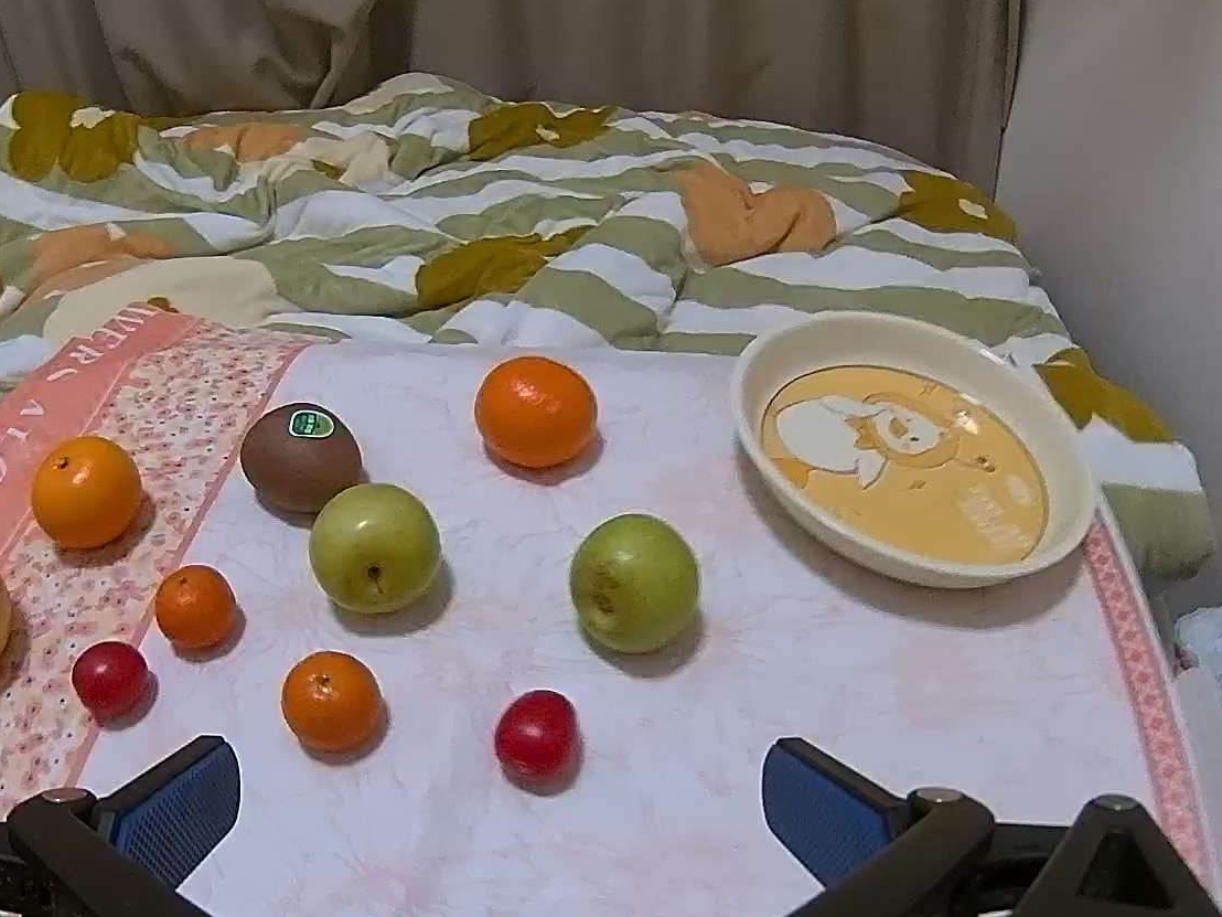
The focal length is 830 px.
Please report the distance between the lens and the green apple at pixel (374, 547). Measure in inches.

12.7 in

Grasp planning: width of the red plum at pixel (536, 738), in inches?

1.2 in

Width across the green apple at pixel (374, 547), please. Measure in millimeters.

55 mm

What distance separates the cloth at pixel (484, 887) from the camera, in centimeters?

26.7 cm

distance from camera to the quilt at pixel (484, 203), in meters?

0.994 m

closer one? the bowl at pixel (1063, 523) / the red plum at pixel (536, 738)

the red plum

